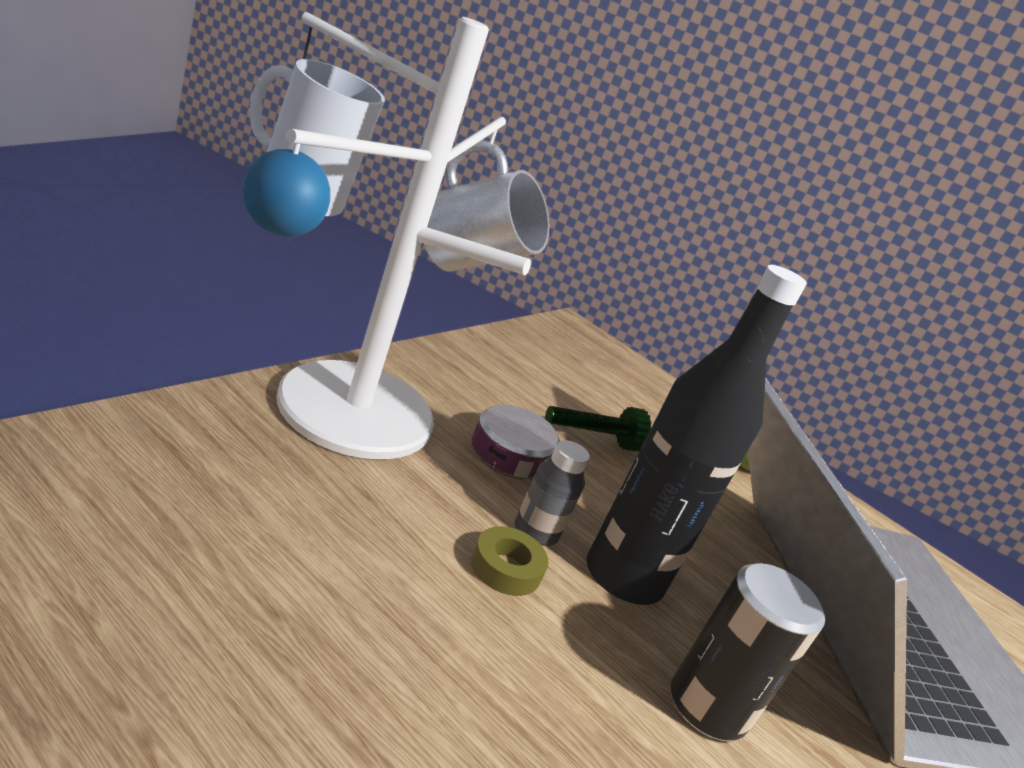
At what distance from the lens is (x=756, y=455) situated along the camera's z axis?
866mm

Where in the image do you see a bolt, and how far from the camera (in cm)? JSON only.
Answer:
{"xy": [622, 428], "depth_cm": 93.6}

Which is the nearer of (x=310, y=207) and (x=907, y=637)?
(x=310, y=207)

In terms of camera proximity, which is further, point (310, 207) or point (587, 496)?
point (587, 496)

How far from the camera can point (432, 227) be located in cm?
80.4

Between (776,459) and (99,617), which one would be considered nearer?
(99,617)

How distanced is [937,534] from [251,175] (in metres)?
3.274

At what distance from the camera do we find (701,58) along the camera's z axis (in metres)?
3.101

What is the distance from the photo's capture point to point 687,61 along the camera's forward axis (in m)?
3.122

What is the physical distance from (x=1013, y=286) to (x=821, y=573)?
2707 mm

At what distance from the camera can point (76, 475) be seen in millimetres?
634

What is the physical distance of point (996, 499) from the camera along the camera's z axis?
126.06 inches

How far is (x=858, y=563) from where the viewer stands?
0.626m

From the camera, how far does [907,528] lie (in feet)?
10.386

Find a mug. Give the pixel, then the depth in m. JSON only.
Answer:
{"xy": [490, 212], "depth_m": 0.771}

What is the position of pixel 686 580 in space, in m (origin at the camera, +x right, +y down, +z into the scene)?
(0.160, 0.180, 0.783)

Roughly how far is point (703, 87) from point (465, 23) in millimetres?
2710

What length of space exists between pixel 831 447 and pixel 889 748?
2882 millimetres

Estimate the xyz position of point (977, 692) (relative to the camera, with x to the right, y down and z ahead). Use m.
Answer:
(0.419, 0.278, 0.768)
